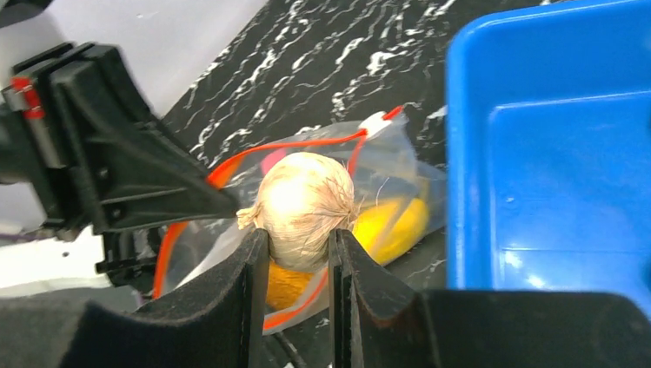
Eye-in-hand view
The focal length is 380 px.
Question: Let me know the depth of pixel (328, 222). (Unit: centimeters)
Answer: 13.9 cm.

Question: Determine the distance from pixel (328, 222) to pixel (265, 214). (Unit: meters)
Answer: 0.023 m.

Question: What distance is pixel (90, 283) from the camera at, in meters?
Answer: 0.418 m.

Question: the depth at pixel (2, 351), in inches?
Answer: 1.2 in.

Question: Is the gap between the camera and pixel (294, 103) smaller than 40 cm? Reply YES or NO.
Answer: NO.

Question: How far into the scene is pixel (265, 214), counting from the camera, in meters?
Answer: 0.138 m.

